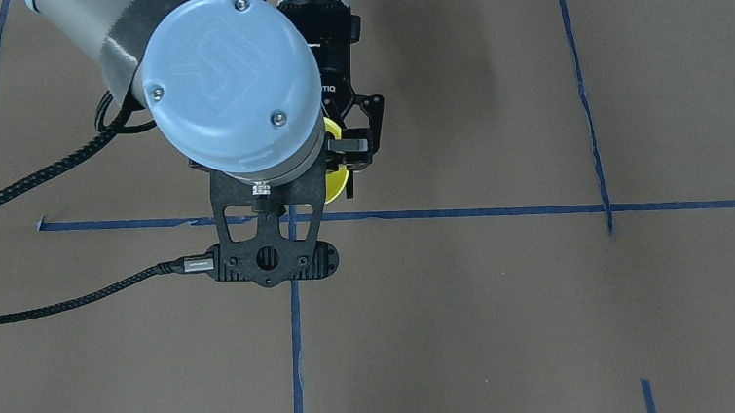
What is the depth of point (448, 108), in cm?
91.1
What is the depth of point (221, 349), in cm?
77.2
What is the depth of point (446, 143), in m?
0.89
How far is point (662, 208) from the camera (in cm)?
85.7
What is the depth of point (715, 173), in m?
0.88
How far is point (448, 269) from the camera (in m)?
0.81
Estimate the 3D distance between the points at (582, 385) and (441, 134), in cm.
34.2
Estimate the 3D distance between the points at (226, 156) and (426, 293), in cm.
56.0
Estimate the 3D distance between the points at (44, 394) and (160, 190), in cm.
26.0
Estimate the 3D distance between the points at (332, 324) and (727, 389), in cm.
46.2
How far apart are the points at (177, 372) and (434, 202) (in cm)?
36.6
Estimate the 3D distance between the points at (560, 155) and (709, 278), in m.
0.23
